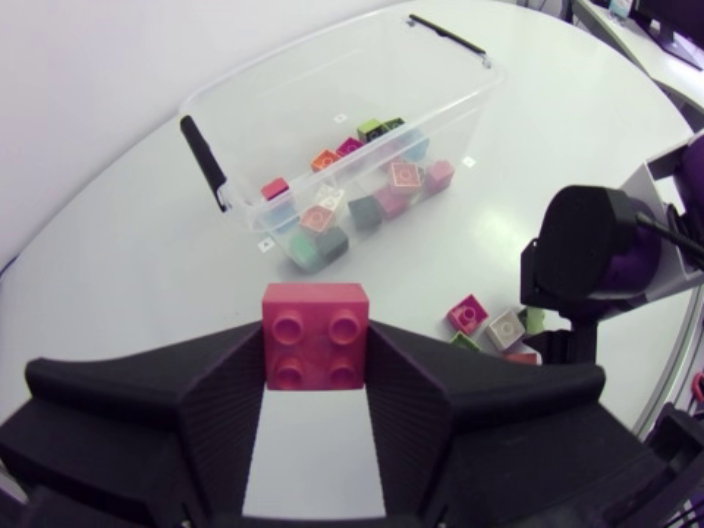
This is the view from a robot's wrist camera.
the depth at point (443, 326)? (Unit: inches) 13.5 inches.
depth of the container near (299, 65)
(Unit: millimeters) 314 millimeters.
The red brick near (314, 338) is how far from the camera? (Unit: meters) 0.095 meters.
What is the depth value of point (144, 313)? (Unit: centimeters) 37.3 centimeters.
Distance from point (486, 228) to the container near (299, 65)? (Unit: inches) 11.4 inches.
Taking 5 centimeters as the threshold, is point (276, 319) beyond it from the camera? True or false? True.
